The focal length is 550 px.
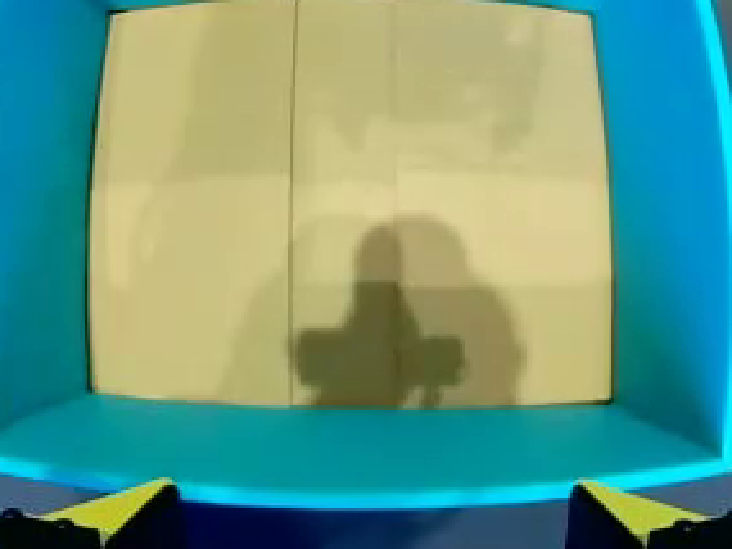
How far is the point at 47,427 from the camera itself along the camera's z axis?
25.2 centimetres

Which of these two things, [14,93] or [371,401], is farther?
[371,401]

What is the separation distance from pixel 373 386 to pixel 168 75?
25.3 cm

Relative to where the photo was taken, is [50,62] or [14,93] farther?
[50,62]

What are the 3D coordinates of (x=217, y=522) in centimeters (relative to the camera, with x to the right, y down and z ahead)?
(-10.5, 17.3, 34.2)

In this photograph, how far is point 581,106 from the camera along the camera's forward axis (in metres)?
0.34

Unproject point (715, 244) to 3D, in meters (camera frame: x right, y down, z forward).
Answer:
(0.163, -0.015, 0.216)

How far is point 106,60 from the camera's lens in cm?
34.4

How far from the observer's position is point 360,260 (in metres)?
0.34

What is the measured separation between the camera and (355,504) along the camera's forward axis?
7.95 inches

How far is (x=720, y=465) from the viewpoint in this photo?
0.652 feet

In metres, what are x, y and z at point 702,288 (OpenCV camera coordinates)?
(0.164, 0.006, 0.229)

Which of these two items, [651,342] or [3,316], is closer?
[3,316]

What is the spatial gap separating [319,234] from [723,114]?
0.24 meters

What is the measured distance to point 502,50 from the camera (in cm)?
34.0

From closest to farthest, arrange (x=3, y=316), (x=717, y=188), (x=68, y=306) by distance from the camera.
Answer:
1. (x=717, y=188)
2. (x=3, y=316)
3. (x=68, y=306)

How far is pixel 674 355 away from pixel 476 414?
126 millimetres

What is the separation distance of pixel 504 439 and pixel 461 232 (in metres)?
0.14

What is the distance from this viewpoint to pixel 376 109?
13.43 inches

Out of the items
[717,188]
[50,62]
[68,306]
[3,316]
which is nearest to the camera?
[717,188]

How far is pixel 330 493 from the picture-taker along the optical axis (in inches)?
7.95

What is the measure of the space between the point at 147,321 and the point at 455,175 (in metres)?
0.22

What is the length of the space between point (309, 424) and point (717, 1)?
45.8 centimetres
